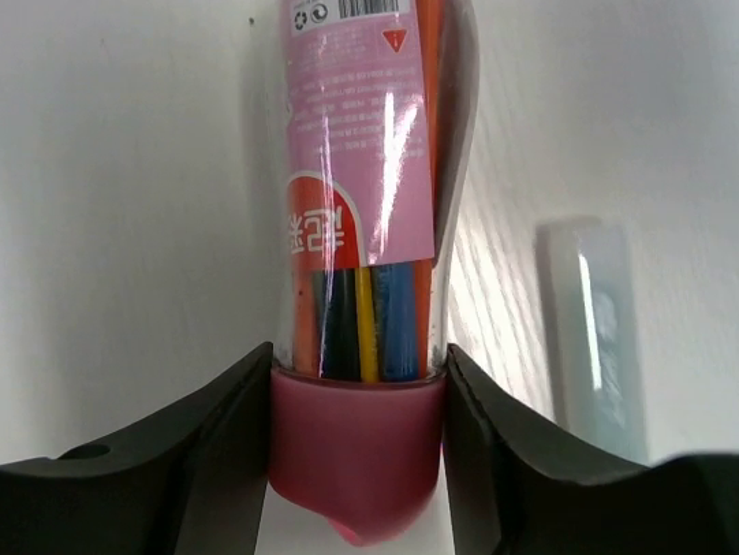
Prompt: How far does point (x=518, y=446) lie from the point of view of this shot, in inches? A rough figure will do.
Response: 3 inches

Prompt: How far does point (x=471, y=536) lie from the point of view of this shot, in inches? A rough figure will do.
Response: 4 inches

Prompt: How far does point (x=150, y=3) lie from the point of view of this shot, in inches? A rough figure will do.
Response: 6 inches

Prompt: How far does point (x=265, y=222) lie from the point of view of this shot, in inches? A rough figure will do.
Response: 6 inches

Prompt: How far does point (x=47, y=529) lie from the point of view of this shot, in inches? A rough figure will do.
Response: 2 inches

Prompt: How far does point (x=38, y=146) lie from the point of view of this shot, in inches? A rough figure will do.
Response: 6 inches

